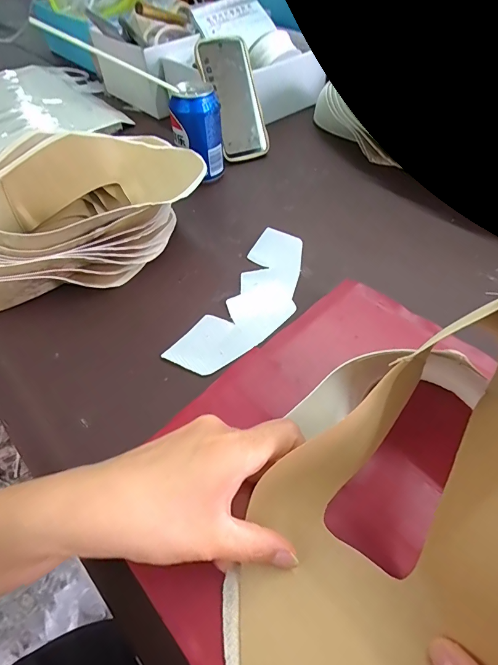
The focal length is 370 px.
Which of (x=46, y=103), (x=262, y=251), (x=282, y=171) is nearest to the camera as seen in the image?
(x=262, y=251)

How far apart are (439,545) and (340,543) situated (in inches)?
2.14

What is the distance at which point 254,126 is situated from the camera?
0.592m

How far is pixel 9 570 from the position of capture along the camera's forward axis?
0.616 ft

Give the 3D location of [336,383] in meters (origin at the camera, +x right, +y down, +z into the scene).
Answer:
(0.059, 0.034, 0.252)

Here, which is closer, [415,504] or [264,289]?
[415,504]

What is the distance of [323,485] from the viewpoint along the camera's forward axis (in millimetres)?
222

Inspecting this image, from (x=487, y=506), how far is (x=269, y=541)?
0.113m

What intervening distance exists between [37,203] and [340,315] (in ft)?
1.282

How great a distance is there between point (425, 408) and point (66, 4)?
1.224m

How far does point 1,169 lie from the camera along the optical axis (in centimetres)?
39.4

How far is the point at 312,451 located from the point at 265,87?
618 millimetres

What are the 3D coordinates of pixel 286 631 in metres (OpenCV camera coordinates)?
(0.020, 0.162, 0.202)

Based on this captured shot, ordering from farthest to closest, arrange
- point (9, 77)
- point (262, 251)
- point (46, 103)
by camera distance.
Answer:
point (9, 77), point (46, 103), point (262, 251)

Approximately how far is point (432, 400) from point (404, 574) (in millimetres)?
126

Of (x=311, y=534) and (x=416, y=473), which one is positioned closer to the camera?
(x=311, y=534)

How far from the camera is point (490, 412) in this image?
0.213 metres

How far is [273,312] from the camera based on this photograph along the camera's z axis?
0.382 m

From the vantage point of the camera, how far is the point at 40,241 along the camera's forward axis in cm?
35.6

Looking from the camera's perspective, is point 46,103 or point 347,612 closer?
point 347,612

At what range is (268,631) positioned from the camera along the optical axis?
20.1 centimetres

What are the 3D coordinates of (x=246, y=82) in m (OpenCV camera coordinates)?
(-0.003, -0.385, 0.575)

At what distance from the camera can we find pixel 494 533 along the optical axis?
0.565 feet
